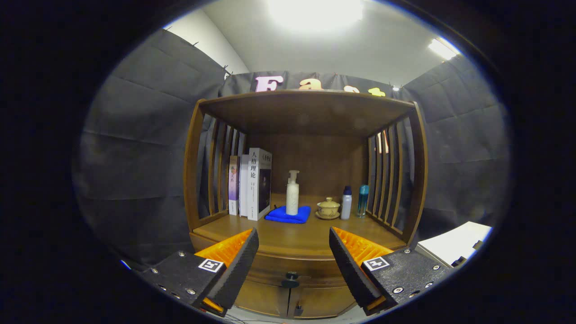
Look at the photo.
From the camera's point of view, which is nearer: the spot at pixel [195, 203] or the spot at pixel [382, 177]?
spot at pixel [195, 203]
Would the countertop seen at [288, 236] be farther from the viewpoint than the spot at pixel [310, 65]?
No
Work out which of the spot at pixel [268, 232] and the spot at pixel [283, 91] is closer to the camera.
spot at pixel [283, 91]
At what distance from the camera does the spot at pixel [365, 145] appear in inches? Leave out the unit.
23.1
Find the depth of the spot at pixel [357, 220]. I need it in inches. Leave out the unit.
18.1
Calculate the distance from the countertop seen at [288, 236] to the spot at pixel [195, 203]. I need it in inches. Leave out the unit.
10.3
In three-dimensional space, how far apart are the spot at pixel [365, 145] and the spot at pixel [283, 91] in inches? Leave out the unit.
18.5
